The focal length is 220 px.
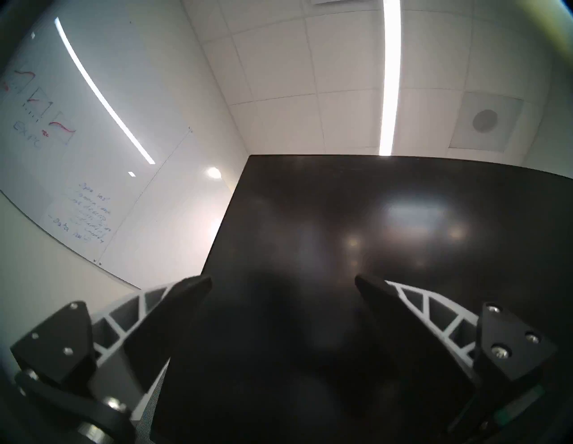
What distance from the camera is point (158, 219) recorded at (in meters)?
1.449

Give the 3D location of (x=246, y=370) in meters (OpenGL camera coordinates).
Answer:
(-0.032, -0.124, -0.169)

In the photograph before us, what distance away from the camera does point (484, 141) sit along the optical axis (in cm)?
170.1

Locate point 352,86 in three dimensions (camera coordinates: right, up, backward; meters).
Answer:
(0.561, 1.107, -1.696)

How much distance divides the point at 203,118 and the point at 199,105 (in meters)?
0.110

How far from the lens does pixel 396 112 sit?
5.794 ft

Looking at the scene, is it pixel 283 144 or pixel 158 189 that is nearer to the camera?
pixel 158 189

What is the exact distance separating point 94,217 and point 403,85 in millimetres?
2302

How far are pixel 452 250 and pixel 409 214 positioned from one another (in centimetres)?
4.9

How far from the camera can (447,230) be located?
0.602ft

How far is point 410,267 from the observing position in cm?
17.7

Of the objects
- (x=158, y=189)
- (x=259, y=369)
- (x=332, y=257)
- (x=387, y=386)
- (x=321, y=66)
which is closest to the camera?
(x=387, y=386)

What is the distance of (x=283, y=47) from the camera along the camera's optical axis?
1.556m

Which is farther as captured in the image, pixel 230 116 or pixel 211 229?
pixel 230 116

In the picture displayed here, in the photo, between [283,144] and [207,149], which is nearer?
[207,149]

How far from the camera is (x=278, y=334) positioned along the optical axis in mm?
177

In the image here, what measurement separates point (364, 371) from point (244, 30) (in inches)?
83.46

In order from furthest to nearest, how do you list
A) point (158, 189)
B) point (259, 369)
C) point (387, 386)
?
1. point (158, 189)
2. point (259, 369)
3. point (387, 386)

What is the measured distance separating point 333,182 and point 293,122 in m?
2.092

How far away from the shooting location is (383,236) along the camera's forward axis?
7.76 inches

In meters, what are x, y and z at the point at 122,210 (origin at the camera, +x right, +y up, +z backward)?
(-0.962, 0.058, -1.190)

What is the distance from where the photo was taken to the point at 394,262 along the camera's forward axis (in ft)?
0.600

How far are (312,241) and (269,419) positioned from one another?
15.5cm
